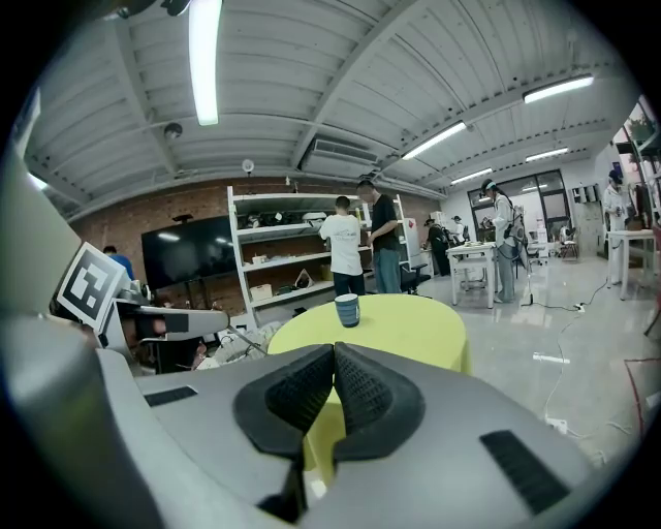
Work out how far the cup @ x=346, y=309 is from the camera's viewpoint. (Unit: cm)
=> 60.6cm
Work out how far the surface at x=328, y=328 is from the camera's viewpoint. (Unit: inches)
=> 27.1in
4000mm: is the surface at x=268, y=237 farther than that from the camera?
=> nope
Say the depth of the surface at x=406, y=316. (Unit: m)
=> 0.635m
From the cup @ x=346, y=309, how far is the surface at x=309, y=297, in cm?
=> 294.5cm
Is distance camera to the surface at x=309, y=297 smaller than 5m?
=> yep
